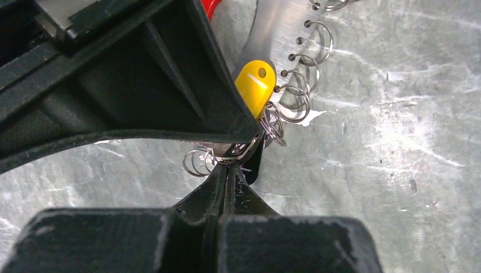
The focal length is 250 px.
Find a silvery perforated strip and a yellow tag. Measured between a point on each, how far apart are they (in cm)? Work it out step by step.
Silvery perforated strip: at (283, 15), depth ≈ 14.3 cm
Yellow tag: at (256, 78), depth ≈ 14.2 cm
Offset across the image ≈ 4.1 cm
Depth offset = 14.3 - 14.2 = 0.1 cm
Straight-line distance = sqrt(offset across the image^2 + depth offset^2) = sqrt(4.1^2 + 0.1^2) = 4.1 cm
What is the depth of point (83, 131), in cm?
7.9
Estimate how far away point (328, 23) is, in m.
0.141
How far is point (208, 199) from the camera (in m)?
0.088
